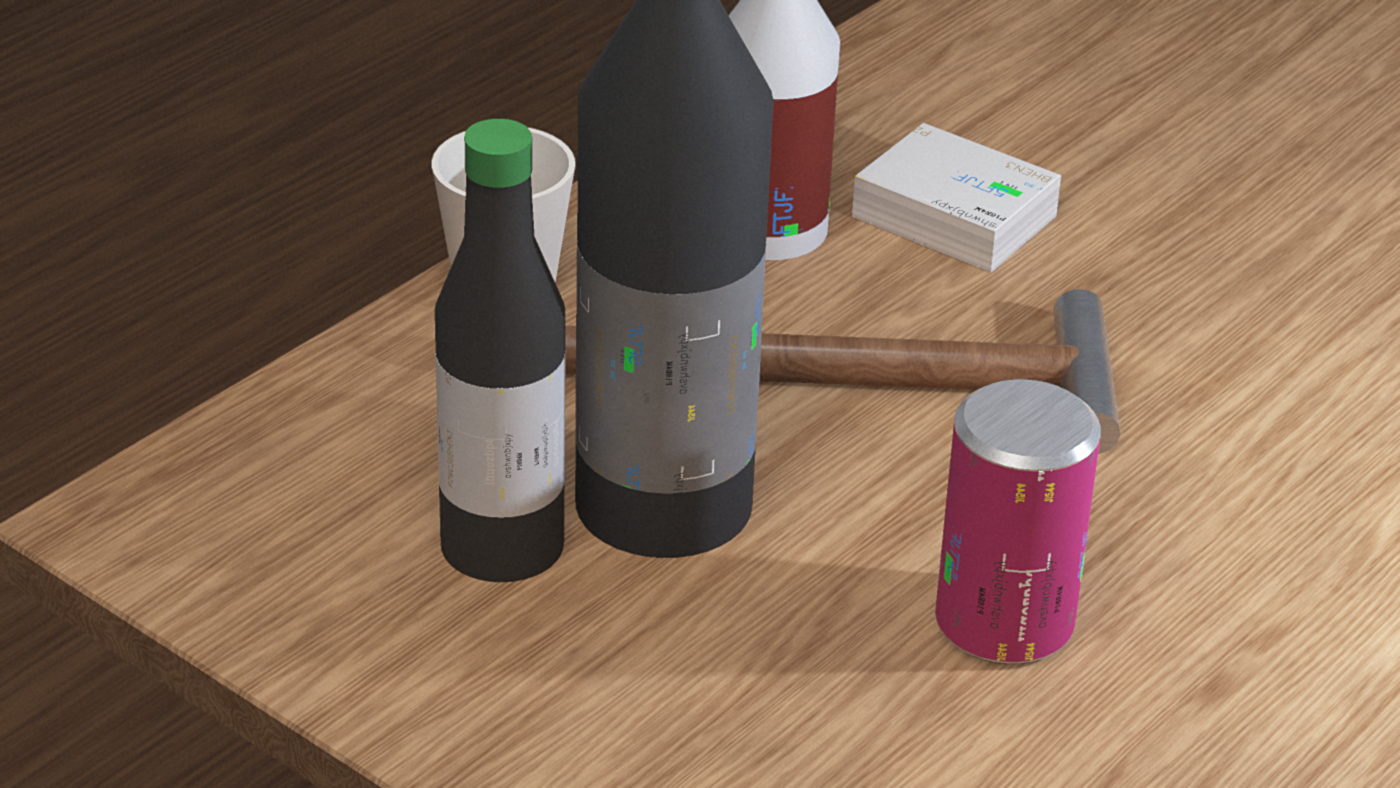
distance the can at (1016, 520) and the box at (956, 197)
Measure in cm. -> 36
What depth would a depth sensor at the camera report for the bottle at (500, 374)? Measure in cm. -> 140
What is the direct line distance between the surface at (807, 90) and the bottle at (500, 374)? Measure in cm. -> 32
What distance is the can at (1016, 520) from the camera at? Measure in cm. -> 138
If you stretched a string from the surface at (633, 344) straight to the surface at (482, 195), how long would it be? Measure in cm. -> 11
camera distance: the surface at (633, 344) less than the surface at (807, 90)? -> yes
